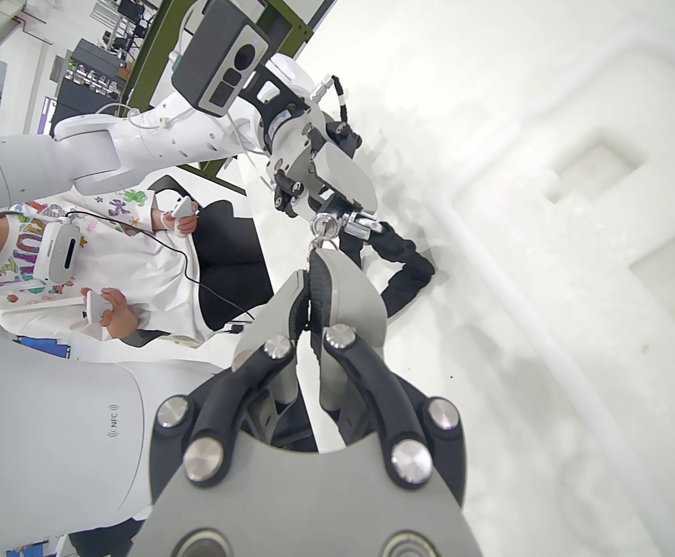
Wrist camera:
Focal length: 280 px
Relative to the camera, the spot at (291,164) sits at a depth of 23 cm.
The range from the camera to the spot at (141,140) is 33 cm.
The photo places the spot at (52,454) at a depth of 25 cm.
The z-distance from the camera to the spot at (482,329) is 25 cm.
